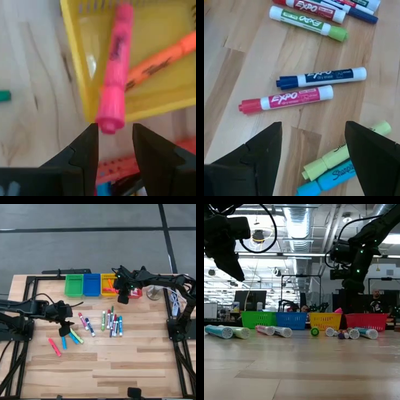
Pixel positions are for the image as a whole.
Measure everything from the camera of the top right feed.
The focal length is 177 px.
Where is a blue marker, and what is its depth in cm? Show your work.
Location: (321, 77)
Edge pixels: (276, 84), (366, 73)
Apparent size = √((366 − 276)² + (84 − 73)²) = 91 px
Actual size ≈ 12.1 cm
Depth = focal length × actual size / apparent size = 177 × 12.1 / 91 = 23.5 cm
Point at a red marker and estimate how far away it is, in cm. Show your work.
Location: (286, 100)
Edge pixels: (238, 108), (333, 91)
Apparent size = √((333 − 238)² + (108 − 91)²) = 97 px
Actual size ≈ 12.2 cm
Depth = focal length × actual size / apparent size = 177 × 12.2 / 97 = 22.3 cm
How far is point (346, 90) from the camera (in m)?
0.246
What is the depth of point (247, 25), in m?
0.270
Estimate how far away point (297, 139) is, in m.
0.225
